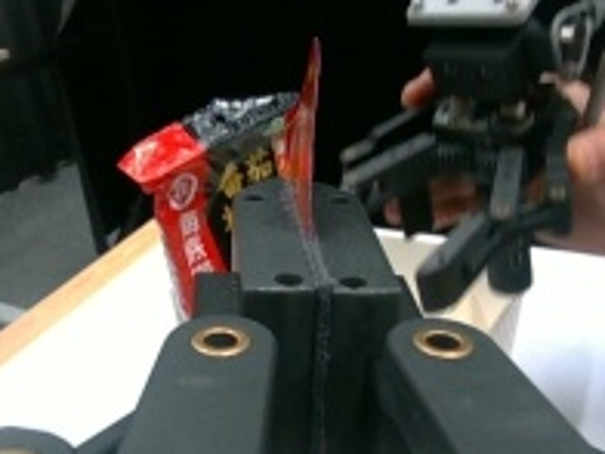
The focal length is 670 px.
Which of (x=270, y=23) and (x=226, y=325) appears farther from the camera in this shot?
(x=270, y=23)

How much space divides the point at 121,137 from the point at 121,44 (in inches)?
9.30

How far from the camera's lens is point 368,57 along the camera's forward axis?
130.5cm

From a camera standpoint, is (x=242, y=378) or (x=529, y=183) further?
(x=529, y=183)

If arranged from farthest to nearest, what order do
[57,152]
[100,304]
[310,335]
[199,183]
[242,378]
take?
[57,152], [100,304], [199,183], [310,335], [242,378]

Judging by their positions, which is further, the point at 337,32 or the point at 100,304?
the point at 337,32

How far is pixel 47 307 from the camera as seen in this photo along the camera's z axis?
664 mm

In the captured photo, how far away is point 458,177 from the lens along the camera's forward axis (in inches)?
14.60

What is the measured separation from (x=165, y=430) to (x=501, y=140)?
0.927 ft

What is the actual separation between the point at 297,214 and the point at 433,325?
0.133 feet

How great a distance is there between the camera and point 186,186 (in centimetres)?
44.8

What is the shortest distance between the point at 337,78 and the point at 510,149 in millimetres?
1076

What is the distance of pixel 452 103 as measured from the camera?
13.46 inches

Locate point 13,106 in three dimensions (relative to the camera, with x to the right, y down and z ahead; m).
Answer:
(-1.121, -0.467, 2.541)

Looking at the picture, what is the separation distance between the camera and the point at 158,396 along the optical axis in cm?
6.6

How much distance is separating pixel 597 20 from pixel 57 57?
136.5cm

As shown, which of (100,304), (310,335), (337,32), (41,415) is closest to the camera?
(310,335)

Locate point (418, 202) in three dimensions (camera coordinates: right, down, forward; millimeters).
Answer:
(62, -13, 371)

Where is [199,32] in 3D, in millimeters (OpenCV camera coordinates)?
(-231, -426, 1489)

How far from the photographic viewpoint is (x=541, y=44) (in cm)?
31.1

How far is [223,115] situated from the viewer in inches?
18.29

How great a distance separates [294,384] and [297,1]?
1.330 metres

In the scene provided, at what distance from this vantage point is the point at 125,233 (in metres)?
1.753
